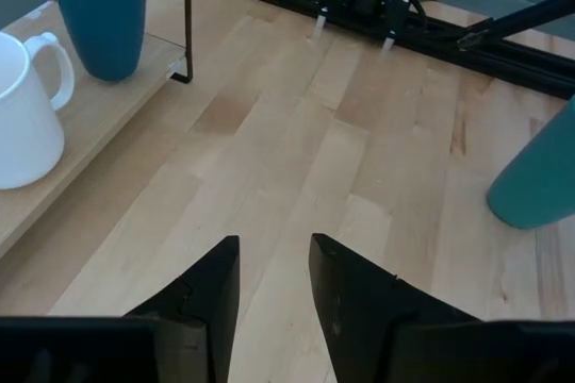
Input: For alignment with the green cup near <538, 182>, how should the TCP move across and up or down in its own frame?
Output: Right: 0.265 meters and down: 0.039 meters.
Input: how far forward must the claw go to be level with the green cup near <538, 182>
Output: Roughly 0.202 meters.
